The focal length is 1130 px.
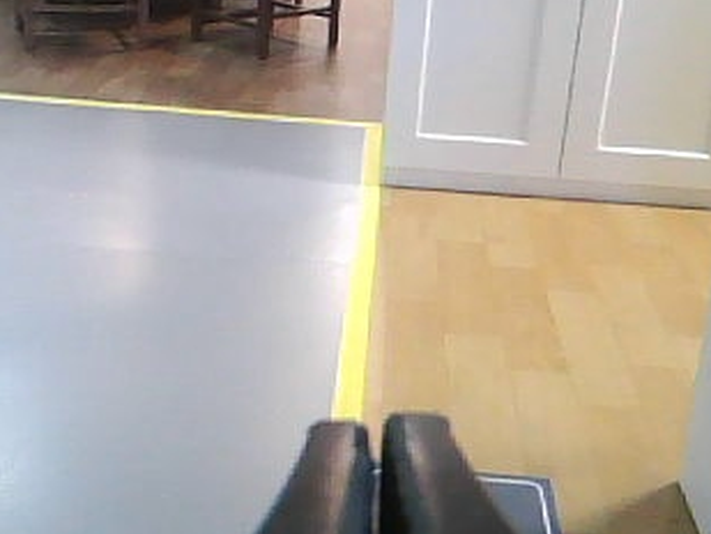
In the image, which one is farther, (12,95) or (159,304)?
(12,95)

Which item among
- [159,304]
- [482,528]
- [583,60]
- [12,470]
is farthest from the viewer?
[583,60]

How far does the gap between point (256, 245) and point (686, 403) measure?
41.13 inches

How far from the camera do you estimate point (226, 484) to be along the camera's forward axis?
176.6 cm

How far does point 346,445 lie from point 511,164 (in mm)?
3033

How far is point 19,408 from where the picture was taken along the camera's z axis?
1.945m

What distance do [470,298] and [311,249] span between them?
403 mm

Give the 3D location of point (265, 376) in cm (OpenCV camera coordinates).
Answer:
(-16.2, 19.8, 207.1)

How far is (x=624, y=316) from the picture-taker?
7.806 ft

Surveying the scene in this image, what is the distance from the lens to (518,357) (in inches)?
86.35

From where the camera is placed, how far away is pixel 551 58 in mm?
3021

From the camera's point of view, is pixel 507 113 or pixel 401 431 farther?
pixel 507 113

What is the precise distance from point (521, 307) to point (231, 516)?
93.3 cm

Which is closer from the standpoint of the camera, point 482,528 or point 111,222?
point 482,528

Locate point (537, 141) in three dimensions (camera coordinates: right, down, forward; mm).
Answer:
(500, -344, 3096)

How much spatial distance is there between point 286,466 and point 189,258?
840 millimetres

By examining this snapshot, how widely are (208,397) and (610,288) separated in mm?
987

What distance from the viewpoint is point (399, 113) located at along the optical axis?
3101 mm

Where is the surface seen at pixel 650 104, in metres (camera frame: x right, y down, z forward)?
(0.800, -0.440, 3.059)

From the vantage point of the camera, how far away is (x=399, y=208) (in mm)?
2909

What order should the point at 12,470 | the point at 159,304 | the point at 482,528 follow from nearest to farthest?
the point at 482,528 < the point at 12,470 < the point at 159,304

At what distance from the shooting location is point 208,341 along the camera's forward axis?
2.186 meters

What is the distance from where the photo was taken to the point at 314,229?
8.938 feet
